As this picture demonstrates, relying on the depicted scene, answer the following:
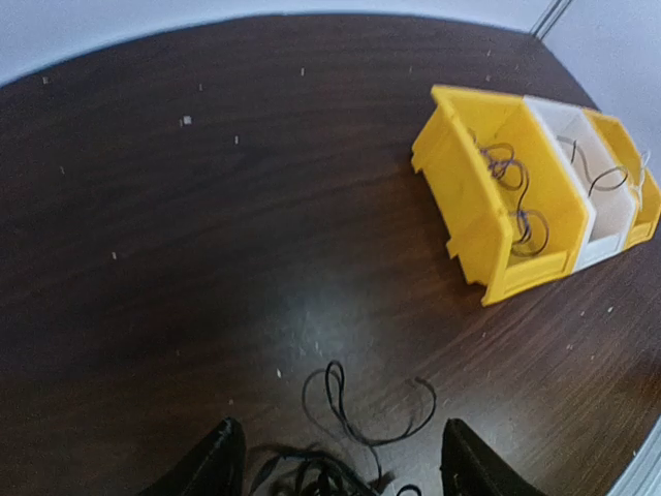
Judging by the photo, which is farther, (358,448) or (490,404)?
(490,404)

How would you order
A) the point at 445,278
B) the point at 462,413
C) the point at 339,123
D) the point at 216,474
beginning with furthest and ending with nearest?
the point at 339,123, the point at 445,278, the point at 462,413, the point at 216,474

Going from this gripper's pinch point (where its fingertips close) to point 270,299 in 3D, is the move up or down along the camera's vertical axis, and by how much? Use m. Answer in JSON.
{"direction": "up", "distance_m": 0.024}

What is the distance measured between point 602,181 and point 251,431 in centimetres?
43.1

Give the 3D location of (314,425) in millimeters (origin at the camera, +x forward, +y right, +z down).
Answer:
(219, -17, 114)

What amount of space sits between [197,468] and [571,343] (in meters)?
0.359

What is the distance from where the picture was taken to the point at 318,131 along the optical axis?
0.313 meters

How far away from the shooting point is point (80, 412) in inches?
7.05

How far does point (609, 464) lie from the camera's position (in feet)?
0.834

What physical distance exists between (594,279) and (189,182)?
44.3 centimetres

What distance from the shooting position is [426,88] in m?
0.382

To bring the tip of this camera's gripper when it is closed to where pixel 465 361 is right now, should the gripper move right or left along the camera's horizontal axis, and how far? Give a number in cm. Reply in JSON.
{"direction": "right", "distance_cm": 10.2}

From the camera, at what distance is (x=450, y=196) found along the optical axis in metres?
0.288

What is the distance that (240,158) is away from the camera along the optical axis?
28.3cm

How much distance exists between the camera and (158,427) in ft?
0.631

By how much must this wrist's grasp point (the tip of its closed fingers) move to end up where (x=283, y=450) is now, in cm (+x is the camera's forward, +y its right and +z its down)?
(11.4, -3.9, 7.6)

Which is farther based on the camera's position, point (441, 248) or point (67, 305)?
point (441, 248)

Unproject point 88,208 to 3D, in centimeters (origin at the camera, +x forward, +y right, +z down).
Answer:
(23.3, -20.6, -4.1)

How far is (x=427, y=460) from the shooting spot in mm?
225

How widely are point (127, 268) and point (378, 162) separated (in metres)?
0.235

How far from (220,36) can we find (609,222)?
19.97 inches

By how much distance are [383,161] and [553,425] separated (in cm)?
30.0

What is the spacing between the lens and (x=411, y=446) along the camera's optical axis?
0.227 m

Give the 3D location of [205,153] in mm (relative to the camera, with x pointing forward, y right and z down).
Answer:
(277, -116, -91)

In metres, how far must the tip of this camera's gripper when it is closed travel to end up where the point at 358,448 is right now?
0.150

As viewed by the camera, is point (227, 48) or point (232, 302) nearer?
point (232, 302)

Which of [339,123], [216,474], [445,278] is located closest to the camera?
[216,474]
